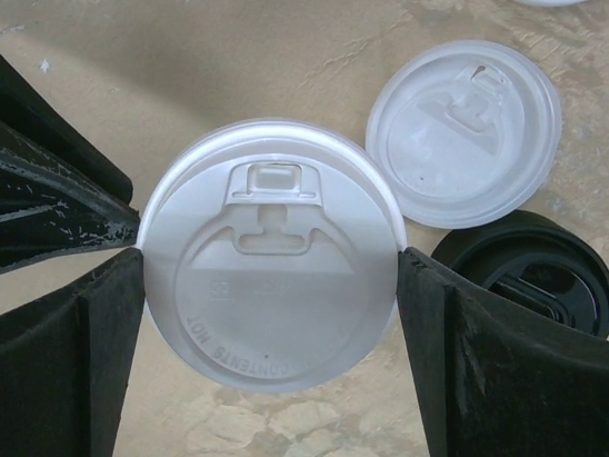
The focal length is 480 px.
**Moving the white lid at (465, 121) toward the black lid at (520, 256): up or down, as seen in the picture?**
down

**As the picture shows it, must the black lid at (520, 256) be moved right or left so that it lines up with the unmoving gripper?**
left

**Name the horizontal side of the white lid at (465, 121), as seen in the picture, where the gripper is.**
left

